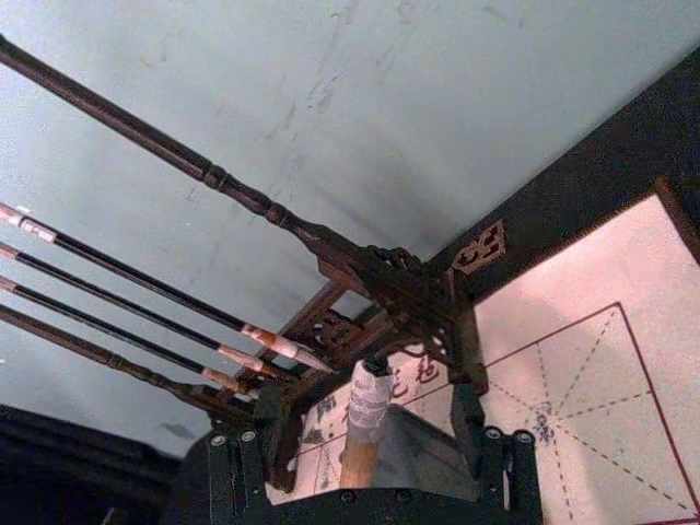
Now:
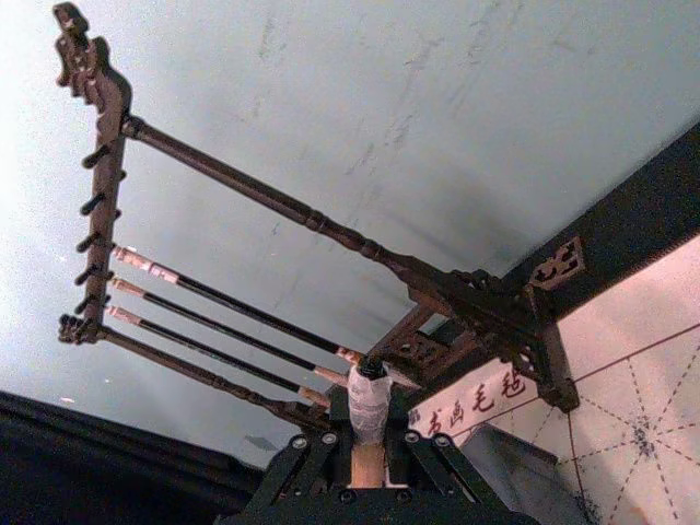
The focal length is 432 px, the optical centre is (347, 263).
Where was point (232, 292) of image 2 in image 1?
[143, 264]
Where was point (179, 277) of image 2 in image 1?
[57, 235]
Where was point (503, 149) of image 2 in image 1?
[432, 122]
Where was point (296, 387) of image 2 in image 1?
[200, 368]
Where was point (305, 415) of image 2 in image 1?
[213, 399]
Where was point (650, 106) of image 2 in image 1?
[576, 89]
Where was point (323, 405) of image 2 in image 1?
[231, 388]
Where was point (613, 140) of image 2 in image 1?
[540, 122]
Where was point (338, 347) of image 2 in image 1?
[243, 324]
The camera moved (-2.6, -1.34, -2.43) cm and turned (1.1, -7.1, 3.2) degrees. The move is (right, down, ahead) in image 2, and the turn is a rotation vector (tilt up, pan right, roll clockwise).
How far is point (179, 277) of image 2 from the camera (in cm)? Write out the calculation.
Same point in image 1: (57, 235)
Lens distortion: small
With the camera's turn undone = (57, 235) rotated by (-1.1, 7.1, -3.2) degrees = (128, 259)
Shift in x = 128 - 179 = -51 px
Pixels from centre = 128 - 347 = -219 px
Depth = (focal length * move right - pixels from centre * move ahead) / shift = (432 * (-2.6) - (-219) * (-2.43)) / (-51) = (-1123.2 - 532.17) / (-51) = -1655.37 / (-51) = 32.5 cm
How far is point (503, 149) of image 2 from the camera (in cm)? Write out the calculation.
Same point in image 1: (432, 122)
Lens distortion: small
With the camera's turn undone = (432, 122) rotated by (-1.1, 7.1, -3.2) degrees = (480, 121)
Shift in y = 121 - 149 = -28 px
Pixels from centre = 121 - 263 = -142 px
Depth = (focal length * move down - pixels from centre * move ahead) / shift = (432 * (-1.34) - (-142) * (-2.43)) / (-28) = (-578.88 - 345.06) / (-28) = -923.94 / (-28) = 33.0 cm
